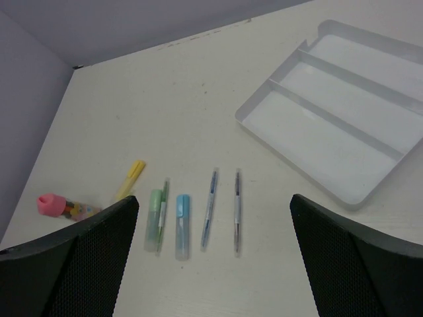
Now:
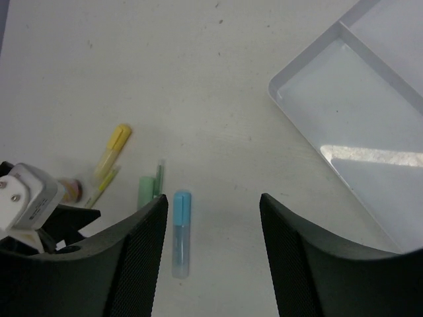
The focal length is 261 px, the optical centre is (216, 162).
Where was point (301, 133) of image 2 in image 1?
[259, 142]
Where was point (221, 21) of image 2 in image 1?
[205, 92]
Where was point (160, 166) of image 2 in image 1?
[166, 182]
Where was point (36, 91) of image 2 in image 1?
[72, 152]
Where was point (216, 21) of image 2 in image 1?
[203, 92]
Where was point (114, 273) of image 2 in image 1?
on the gripper
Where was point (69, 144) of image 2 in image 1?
[95, 183]
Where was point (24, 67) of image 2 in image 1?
[65, 138]
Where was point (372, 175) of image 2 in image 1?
[304, 156]
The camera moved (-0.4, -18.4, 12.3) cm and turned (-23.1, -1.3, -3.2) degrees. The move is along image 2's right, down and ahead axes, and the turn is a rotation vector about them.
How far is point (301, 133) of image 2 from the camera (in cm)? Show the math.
Same point in image 1: (259, 142)
Lens distortion: small
Without the rotation = (259, 142) rotated by (23.1, 1.3, 3.2) degrees = (275, 29)
Shift in y = 29 - 133 = -104 px
Pixels from centre = 29 - 162 = -133 px
Depth = (focal length * move down - pixels from centre * move ahead) / shift = (261 * (-18.4) - (-133) * 12.3) / (-104) = (-4802.4 - (-1635.9)) / (-104) = -3166.5 / (-104) = 30.4 cm
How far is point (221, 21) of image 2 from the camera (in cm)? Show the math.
Same point in image 1: (205, 92)
Lens distortion: small
Without the rotation = (205, 92) rotated by (23.1, 1.3, 3.2) degrees = (217, -43)
Shift in y = -43 - 21 = -64 px
Pixels from centre = -43 - 162 = -205 px
Depth = (focal length * move down - pixels from centre * move ahead) / shift = (261 * (-18.4) - (-205) * 12.3) / (-64) = (-4802.4 - (-2521.5)) / (-64) = -2280.9 / (-64) = 35.6 cm
